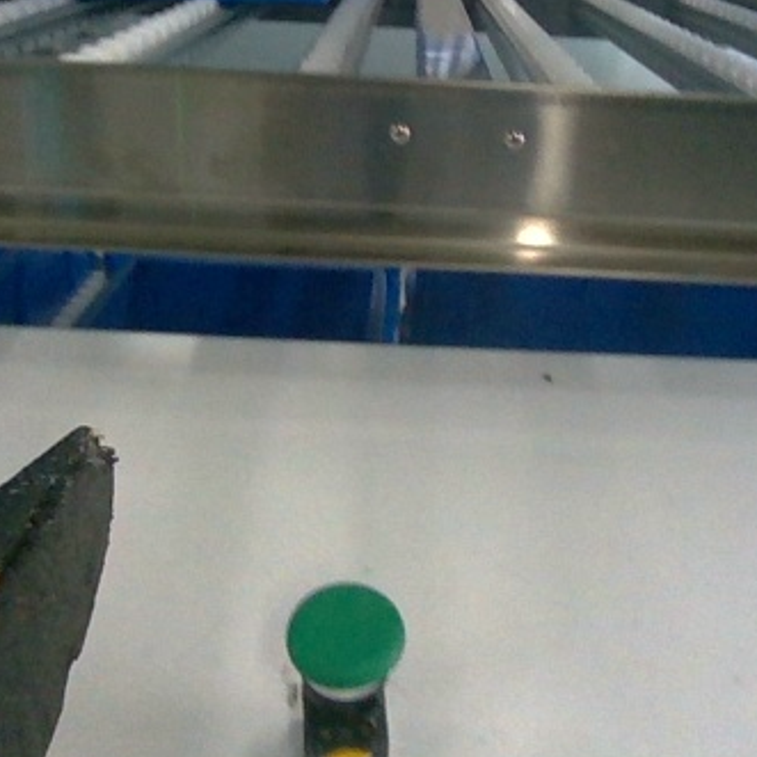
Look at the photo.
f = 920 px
Edge to edge, how wide is the green cap? Give it in centimetres. No need to be exact. Reply in plain English. From the image, the width of the green cap is estimated at 4 cm.
Report the depth value at the green cap. Give it in centimetres. No need to be exact. Reply in plain English. The green cap sits 29 cm from the camera.
